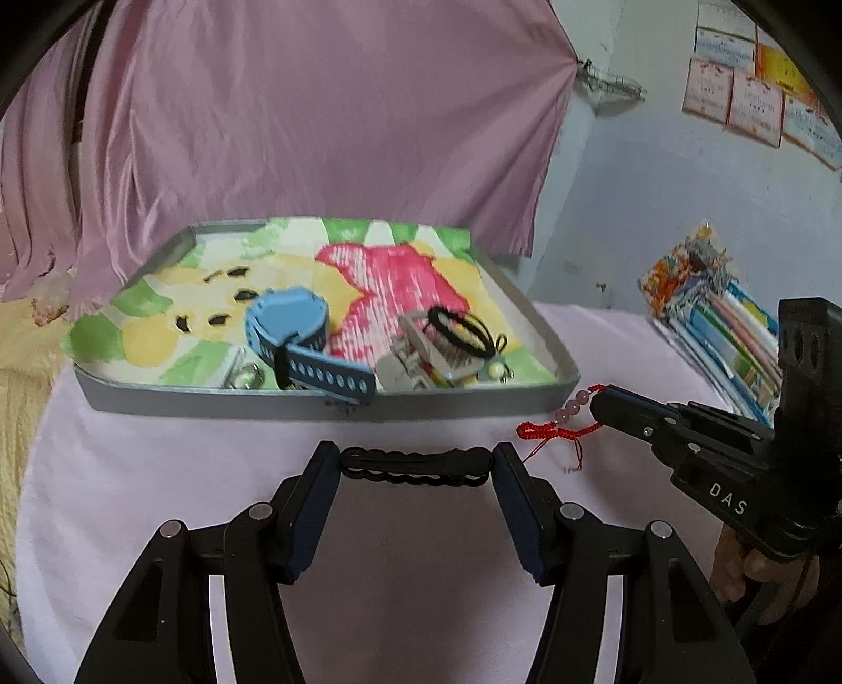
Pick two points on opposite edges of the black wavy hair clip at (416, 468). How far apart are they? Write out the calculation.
True size ≈ 1.2 cm
Endpoints: (416, 452), (416, 485)
Size in the image = 485 - 452 = 33 px
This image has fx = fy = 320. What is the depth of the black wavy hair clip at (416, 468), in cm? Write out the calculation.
Distance = focal length · true size / size in the image = 320 · 1.2 / 33 = 11.6 cm
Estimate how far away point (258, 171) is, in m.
0.689
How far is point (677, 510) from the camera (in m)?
0.180
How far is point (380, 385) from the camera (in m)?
0.209
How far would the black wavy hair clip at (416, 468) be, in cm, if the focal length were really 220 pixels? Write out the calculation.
Distance = focal length · true size / size in the image = 220 · 1.2 / 33 = 8.0 cm
